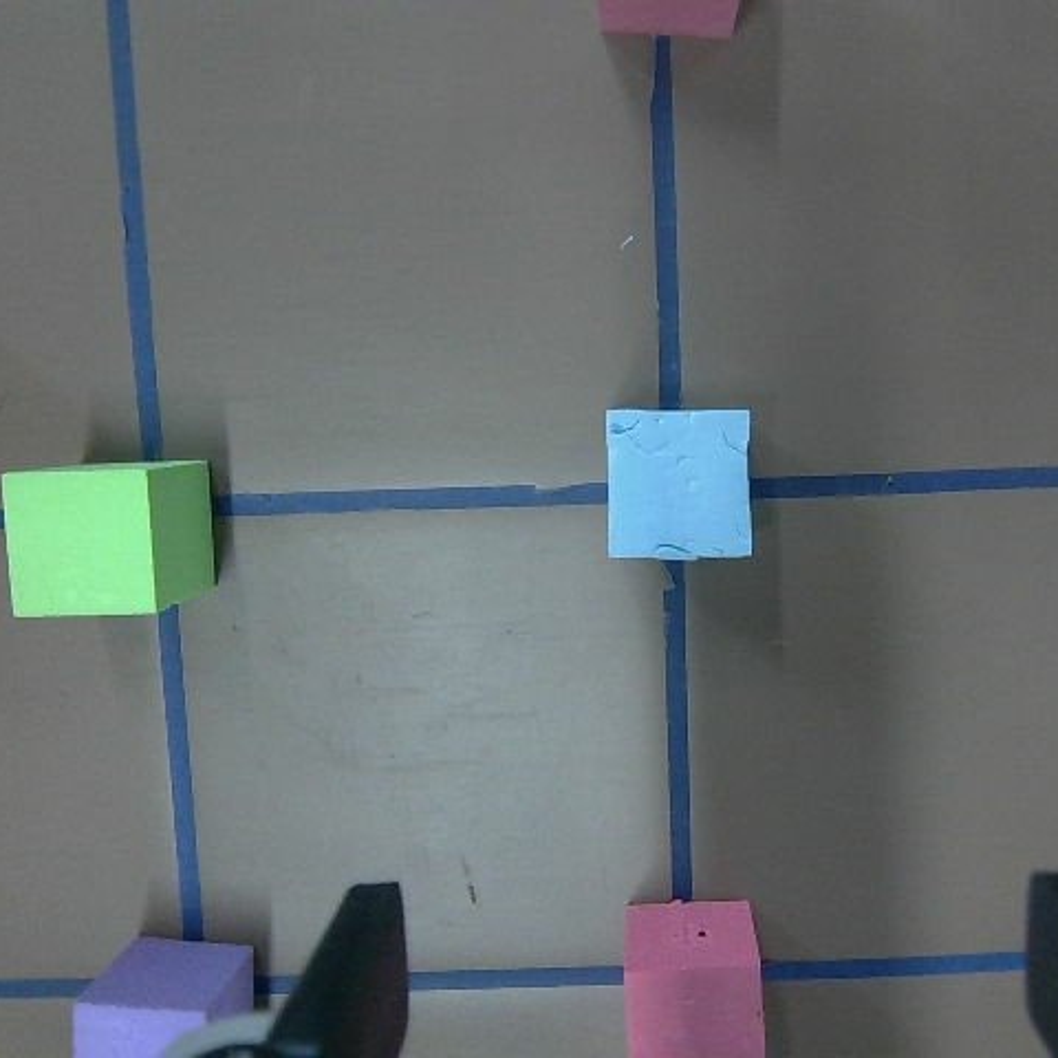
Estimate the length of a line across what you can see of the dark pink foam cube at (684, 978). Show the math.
True span ≈ 5.9 cm
Opposite edges: (624, 978), (761, 978)
Span in pixels = 761 - 624 = 137 px
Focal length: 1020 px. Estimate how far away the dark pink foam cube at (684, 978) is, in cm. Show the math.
Depth = focal length · true span / span in pixels = 1020 · 5.9 / 137 = 43.9 cm
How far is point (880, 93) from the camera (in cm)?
45.3
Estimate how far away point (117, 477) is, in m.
0.41
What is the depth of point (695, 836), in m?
0.49
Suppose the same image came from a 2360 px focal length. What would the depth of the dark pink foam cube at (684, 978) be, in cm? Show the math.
Depth = focal length · true span / span in pixels = 2360 · 5.9 / 137 = 101.6 cm
